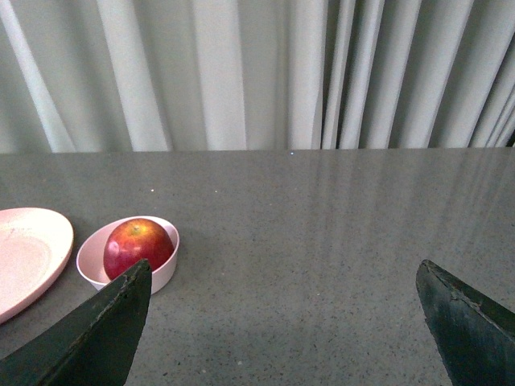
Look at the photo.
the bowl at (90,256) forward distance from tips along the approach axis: 23.0 centimetres
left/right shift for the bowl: Left 21.7 centimetres
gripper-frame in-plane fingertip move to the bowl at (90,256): Left 21.7 centimetres, down 19.4 centimetres
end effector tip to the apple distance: 29.9 centimetres
